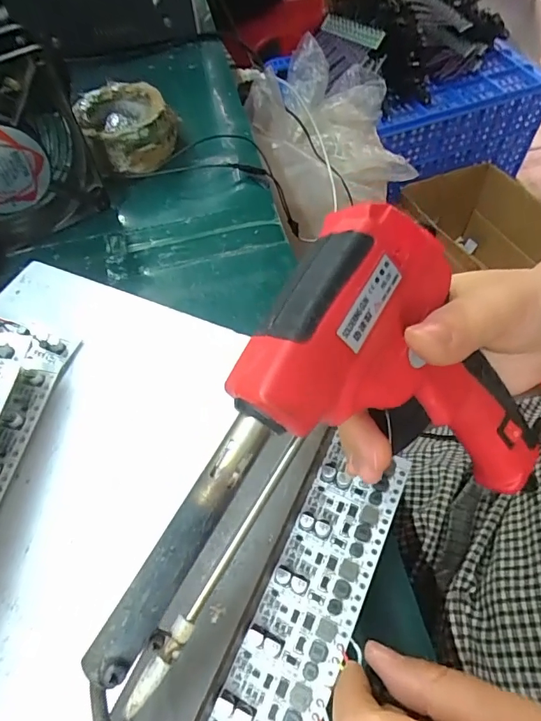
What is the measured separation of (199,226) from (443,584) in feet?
1.043

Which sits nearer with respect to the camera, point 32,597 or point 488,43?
point 32,597

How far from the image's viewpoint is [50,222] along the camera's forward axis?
356mm

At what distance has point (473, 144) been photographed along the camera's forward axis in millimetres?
1073

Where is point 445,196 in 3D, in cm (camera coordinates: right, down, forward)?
(40.9, -38.4, 106.8)

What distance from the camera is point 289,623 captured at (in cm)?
18.2

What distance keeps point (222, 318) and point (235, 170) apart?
0.145 metres

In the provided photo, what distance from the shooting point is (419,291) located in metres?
0.163

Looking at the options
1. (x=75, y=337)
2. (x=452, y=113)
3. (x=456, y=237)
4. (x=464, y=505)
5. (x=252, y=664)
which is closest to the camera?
(x=252, y=664)

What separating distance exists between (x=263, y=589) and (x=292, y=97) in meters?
0.710

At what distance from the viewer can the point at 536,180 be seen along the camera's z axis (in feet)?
4.621

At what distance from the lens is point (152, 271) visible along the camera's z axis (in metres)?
0.335

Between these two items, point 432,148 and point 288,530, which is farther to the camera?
point 432,148

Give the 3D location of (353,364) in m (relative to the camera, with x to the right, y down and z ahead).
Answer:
(0.028, 0.001, 0.152)

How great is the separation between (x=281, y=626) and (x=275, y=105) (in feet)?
2.160

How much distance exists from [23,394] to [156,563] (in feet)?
0.461

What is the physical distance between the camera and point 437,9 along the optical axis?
3.188 feet

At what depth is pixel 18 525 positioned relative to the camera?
20.8 cm

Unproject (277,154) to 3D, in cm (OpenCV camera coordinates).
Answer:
(0.9, -27.4, 61.0)

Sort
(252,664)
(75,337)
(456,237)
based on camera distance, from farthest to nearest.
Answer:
(456,237) > (75,337) > (252,664)

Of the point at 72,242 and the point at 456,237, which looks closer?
the point at 72,242

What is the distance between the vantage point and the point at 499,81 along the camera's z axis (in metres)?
1.034

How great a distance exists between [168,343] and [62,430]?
0.235 feet
